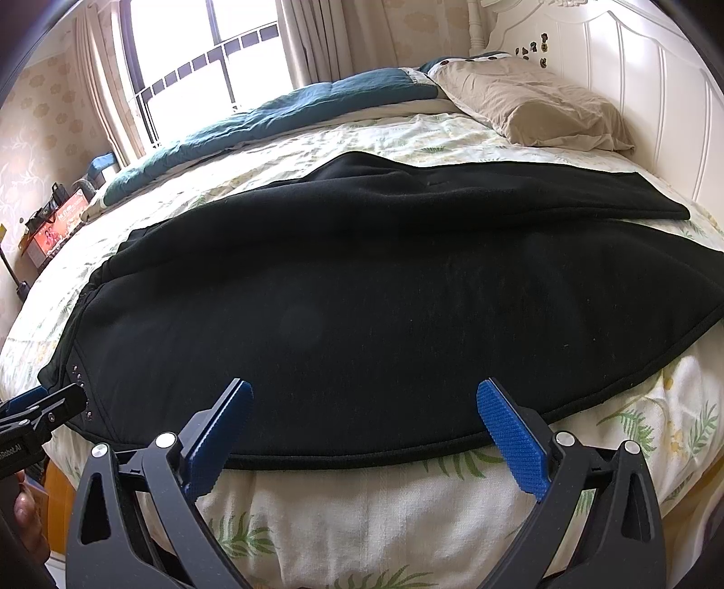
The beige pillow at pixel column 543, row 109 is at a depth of 33.6 centimeters.
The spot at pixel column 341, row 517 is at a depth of 9.4 centimeters.
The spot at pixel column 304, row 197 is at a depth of 20.4 centimeters.
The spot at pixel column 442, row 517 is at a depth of 8.7 centimeters.
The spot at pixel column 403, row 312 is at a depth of 15.5 centimeters.
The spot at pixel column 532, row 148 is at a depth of 34.9 centimeters.
